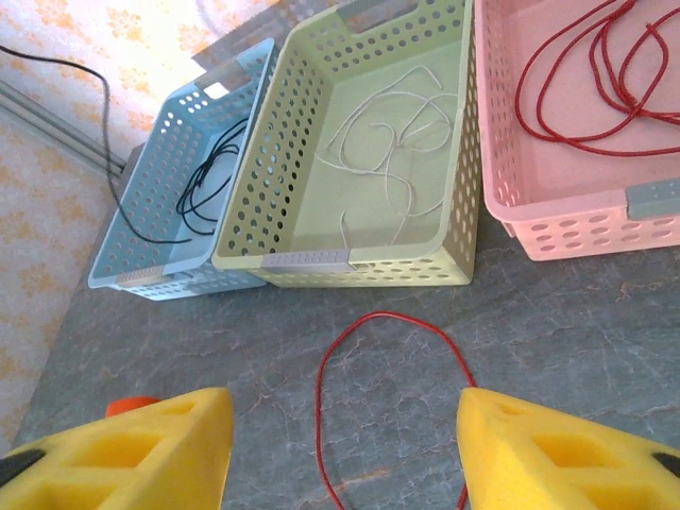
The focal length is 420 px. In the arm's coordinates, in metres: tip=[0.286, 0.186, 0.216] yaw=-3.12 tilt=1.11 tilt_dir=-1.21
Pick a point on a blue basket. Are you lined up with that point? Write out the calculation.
Blue basket: pixel (154, 271)
Spot straight below the gripper: (538, 466)
Gap right in the image ≈ -0.281 m
Gap up in the image ≈ 0.168 m
Image right, in the arm's axes = (cos(yaw), sin(yaw)) = (cos(-3.12), sin(-3.12)) = (-1.000, -0.022)
Image up, in the arm's axes = (-sin(yaw), cos(yaw)) = (0.022, -1.000)
Move = gap right · image right + gap up · image up = -0.281 · (-1.000, -0.022) + 0.168 · (0.022, -1.000) = (0.285, -0.162) m
Goal = tip + move = (0.286, 0.186) + (0.285, -0.162) = (0.571, 0.024) m
Distance to move = √(0.285² + (-0.162)²) = 0.328 m
Lined up (within 0.02 m)? 0.328 ≥ 0.02, so no
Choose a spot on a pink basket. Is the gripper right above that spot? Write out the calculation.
Pink basket: pixel (570, 202)
Spot straight below the gripper: (538, 466)
Gap right in the image ≈ 0.058 m
Gap up in the image ≈ 0.110 m
Image right, in the arm's axes = (cos(yaw), sin(yaw)) = (cos(-3.12), sin(-3.12)) = (-1.000, -0.022)
Image up, in the arm's axes = (-sin(yaw), cos(yaw)) = (0.022, -1.000)
Move = gap right · image right + gap up · image up = 0.058 · (-1.000, -0.022) + 0.110 · (0.022, -1.000) = (-0.056, -0.111) m
Goal = tip + move = (0.286, 0.186) + (-0.056, -0.111) = (0.230, 0.075) m
Distance to move = √((-0.056)² + (-0.111)²) = 0.124 m
Lined up (within 0.02 m)? 0.124 ≥ 0.02, so no
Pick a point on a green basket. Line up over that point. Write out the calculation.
Green basket: pixel (282, 234)
Spot straight below the gripper: (538, 466)
Gap right in the image ≈ -0.189 m
Gap up in the image ≈ 0.215 m
Image right, in the arm's axes = (cos(yaw), sin(yaw)) = (cos(-3.12), sin(-3.12)) = (-1.000, -0.022)
Image up, in the arm's axes = (-sin(yaw), cos(yaw)) = (0.022, -1.000)
Move = gap right · image right + gap up · image up = -0.189 · (-1.000, -0.022) + 0.215 · (0.022, -1.000) = (0.194, -0.211) m
Goal = tip + move = (0.286, 0.186) + (0.194, -0.211) = (0.480, -0.025) m
Distance to move = √(0.194² + (-0.211)²) = 0.287 m
Already lined up (within 0.02 m)? 0.287 ≥ 0.02, so no
